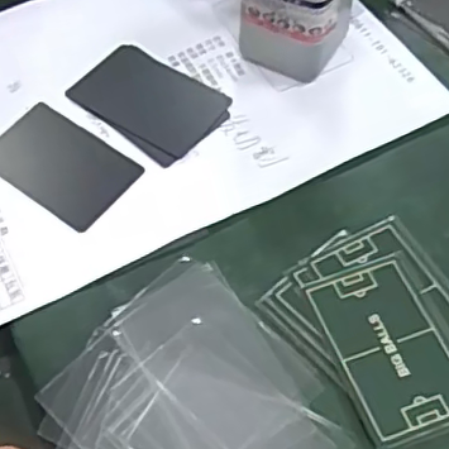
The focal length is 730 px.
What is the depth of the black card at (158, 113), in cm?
43.1
